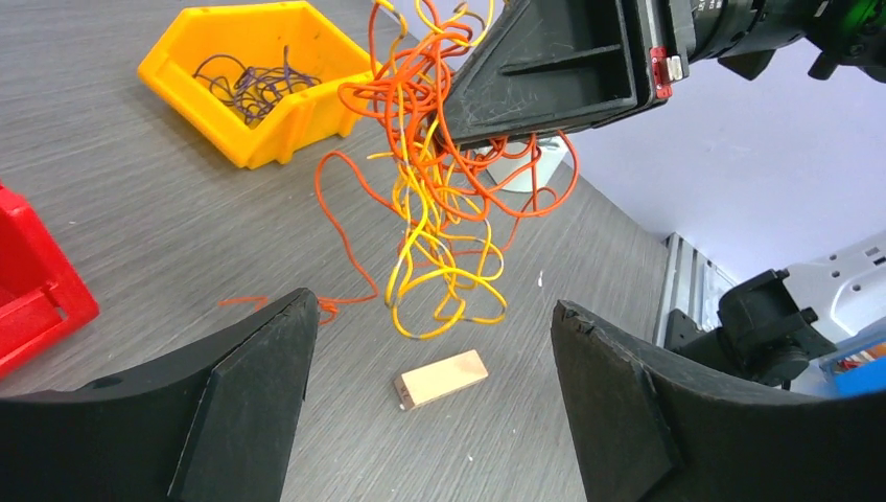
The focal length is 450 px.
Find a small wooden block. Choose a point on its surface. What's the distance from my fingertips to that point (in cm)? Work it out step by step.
Where the fingertips would meet: at (433, 307), depth ≈ 14.9 cm
Small wooden block: at (453, 373), depth ≈ 34.9 cm
Ahead = object depth - fingertip depth = 34.9 - 14.9 = 20.0 cm
Right of the fingertips ≈ 1.2 cm
Down from the fingertips ≈ 7.6 cm
Total distance = √(ahead² + right² + down²) = √(20.0² + 1.2² + 7.6²) = 21.4 cm
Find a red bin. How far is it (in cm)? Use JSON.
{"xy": [47, 302], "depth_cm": 22.3}
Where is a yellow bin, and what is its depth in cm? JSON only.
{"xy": [248, 31], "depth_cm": 41.8}
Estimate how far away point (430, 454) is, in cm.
31.5
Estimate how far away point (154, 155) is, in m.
0.356
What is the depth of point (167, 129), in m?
0.379
